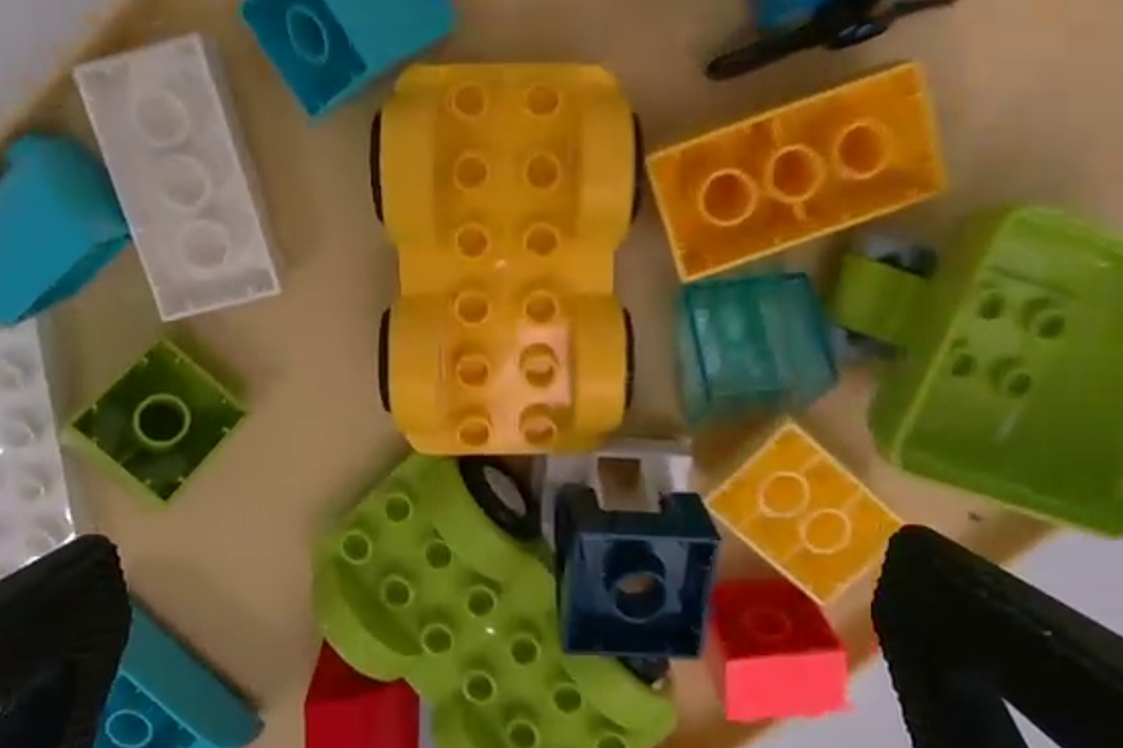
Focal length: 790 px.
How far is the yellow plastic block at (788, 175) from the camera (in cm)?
18.0
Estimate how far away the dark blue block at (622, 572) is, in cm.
18.0
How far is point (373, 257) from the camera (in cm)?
21.2
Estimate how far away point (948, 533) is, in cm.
23.0
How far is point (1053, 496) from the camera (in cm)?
18.7
